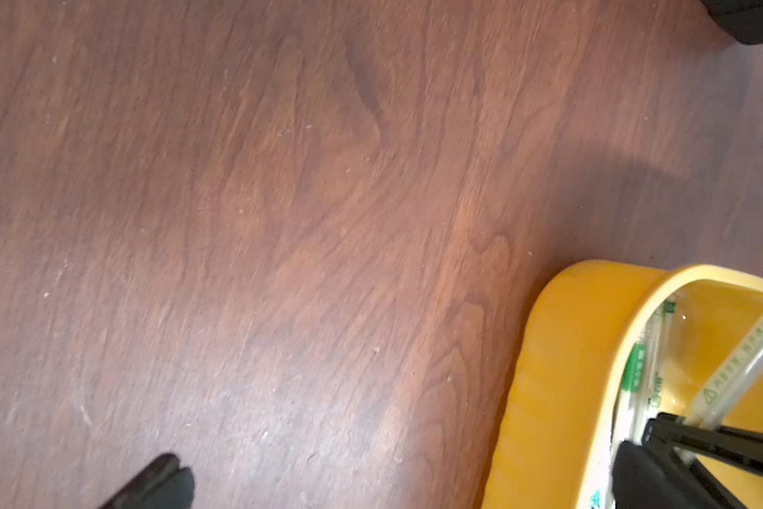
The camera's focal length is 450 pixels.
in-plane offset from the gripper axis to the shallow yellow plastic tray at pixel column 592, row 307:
right: 9 cm; down: 5 cm
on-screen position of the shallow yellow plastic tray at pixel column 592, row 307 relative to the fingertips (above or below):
above
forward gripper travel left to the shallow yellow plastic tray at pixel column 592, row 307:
10 cm
